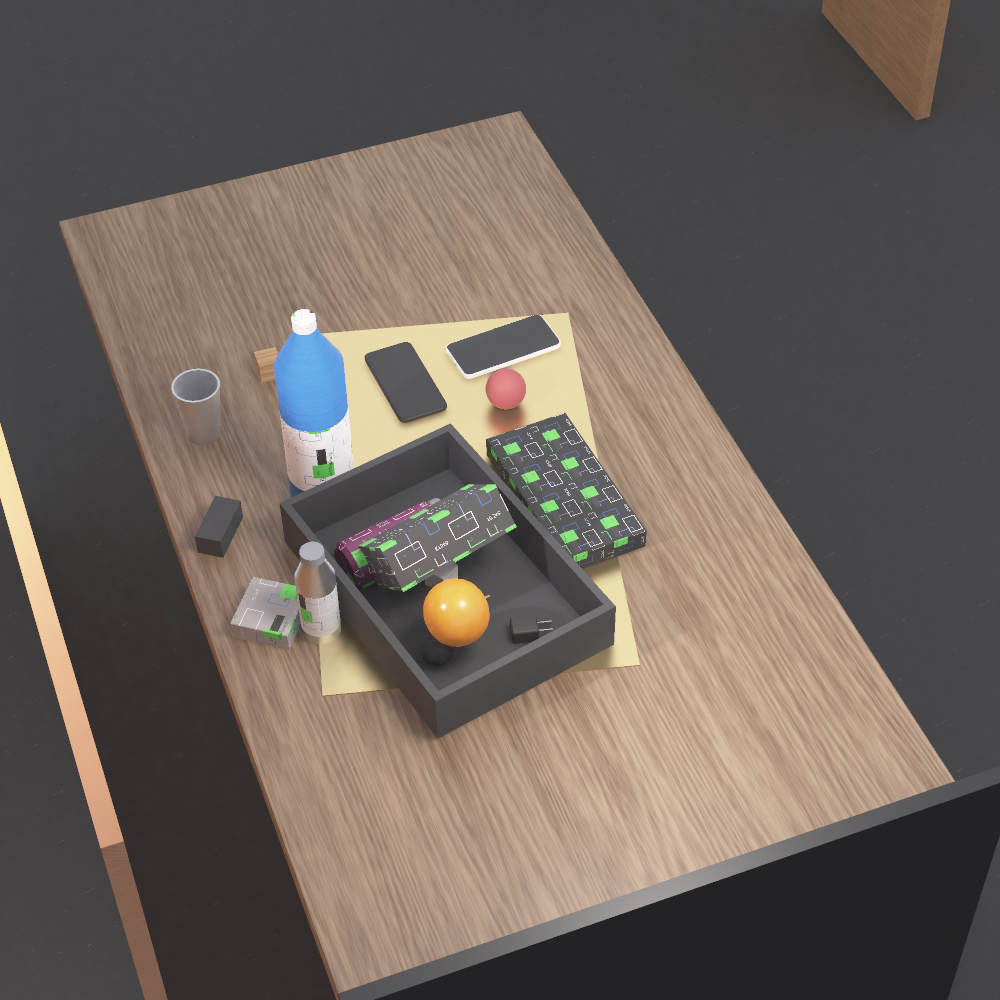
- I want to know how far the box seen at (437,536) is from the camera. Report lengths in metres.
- approx. 2.42 m
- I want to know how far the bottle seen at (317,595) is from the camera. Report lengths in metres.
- approx. 2.40 m
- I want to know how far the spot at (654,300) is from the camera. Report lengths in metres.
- approx. 3.86 m
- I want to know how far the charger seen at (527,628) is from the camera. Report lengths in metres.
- approx. 2.45 m
